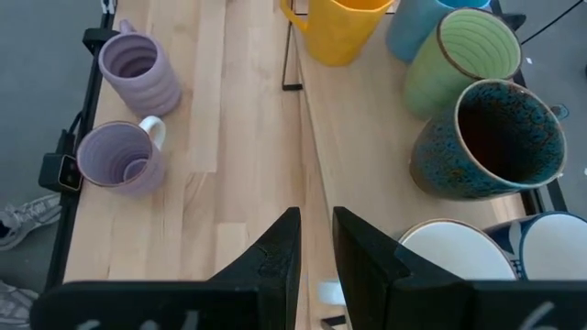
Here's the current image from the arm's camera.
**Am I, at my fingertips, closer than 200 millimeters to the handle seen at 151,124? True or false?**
false

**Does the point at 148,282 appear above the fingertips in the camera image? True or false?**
false

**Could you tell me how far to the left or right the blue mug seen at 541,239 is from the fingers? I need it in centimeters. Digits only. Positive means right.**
18.1

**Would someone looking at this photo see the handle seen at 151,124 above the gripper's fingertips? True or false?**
true

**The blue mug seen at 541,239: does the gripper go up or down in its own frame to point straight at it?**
down

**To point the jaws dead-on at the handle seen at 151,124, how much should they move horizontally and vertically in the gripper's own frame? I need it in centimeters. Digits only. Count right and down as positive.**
-19.6, 2.8

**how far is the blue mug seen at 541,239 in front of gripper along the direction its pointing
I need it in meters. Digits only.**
0.095

